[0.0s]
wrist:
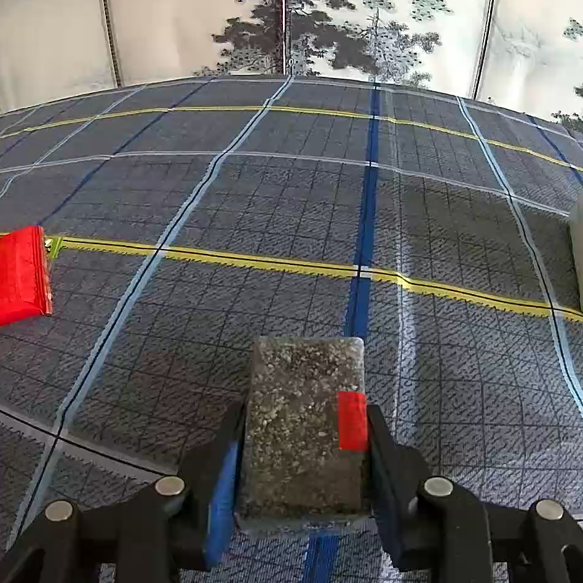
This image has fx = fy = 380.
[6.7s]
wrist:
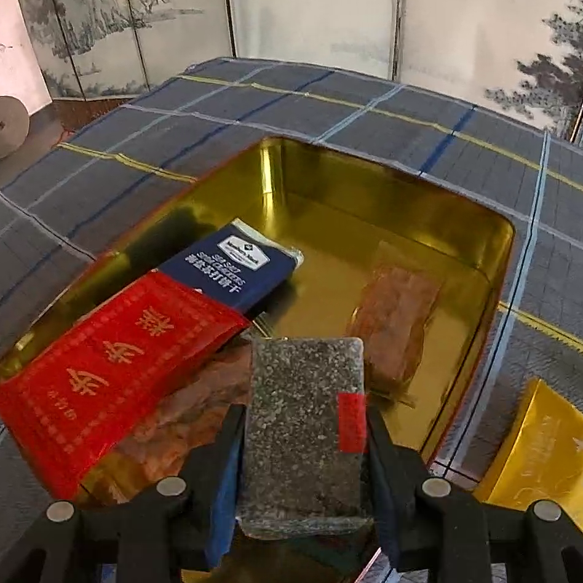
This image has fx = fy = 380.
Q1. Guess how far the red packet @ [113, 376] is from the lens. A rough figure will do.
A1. around 13 cm

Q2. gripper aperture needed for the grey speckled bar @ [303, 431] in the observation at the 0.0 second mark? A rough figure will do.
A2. around 3 cm

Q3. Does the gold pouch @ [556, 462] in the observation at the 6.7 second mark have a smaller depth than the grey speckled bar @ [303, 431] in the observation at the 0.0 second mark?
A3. nope

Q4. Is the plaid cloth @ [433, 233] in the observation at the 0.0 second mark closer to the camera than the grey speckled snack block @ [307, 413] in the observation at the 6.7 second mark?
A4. nope

